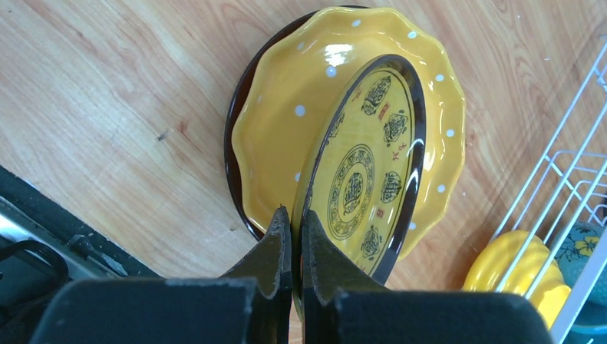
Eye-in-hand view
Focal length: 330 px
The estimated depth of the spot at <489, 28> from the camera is 32 cm.
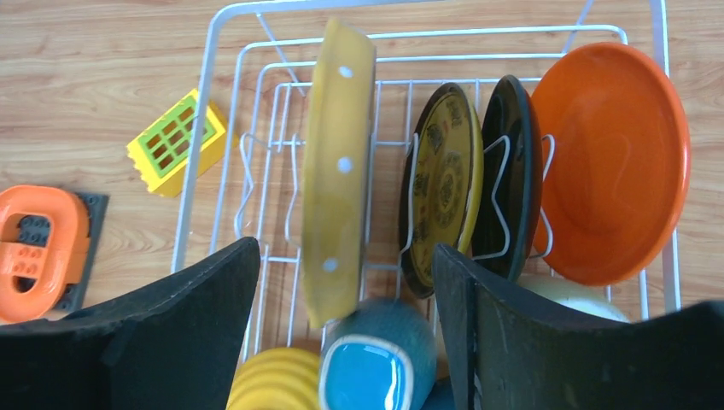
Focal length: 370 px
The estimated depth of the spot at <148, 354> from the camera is 7 cm.
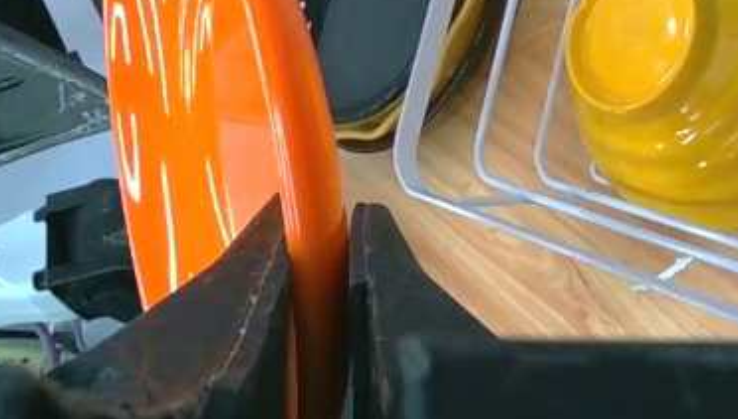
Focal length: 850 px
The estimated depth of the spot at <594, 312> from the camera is 39 cm.
